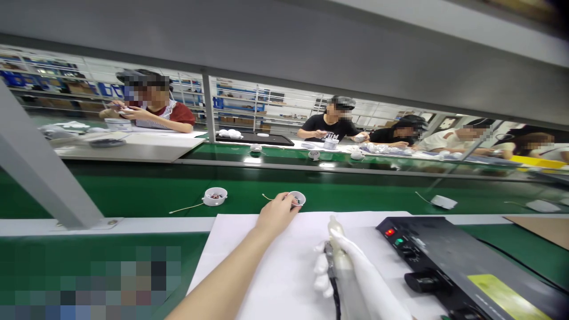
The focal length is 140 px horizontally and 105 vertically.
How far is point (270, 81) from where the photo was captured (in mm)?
710

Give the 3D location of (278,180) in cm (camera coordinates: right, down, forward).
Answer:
(-4.4, 22.5, 118.4)

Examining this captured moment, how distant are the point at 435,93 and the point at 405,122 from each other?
58.5 cm

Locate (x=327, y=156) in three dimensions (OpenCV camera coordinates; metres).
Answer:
(0.334, -0.031, 1.073)

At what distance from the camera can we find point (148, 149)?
617 mm

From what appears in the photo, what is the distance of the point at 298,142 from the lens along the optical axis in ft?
3.445

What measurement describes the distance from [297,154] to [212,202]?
597 mm

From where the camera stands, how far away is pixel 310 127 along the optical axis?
4.081 feet

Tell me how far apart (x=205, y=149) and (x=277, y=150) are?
435mm

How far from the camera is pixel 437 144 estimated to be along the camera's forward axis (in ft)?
5.599

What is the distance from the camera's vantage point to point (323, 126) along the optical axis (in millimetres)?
1243

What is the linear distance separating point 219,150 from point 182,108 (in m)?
0.550

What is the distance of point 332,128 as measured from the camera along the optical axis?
1240 millimetres

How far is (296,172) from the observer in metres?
1.232

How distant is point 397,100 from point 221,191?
1098 millimetres

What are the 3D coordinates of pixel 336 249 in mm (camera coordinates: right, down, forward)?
(79, 179, 212)

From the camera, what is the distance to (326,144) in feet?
3.465
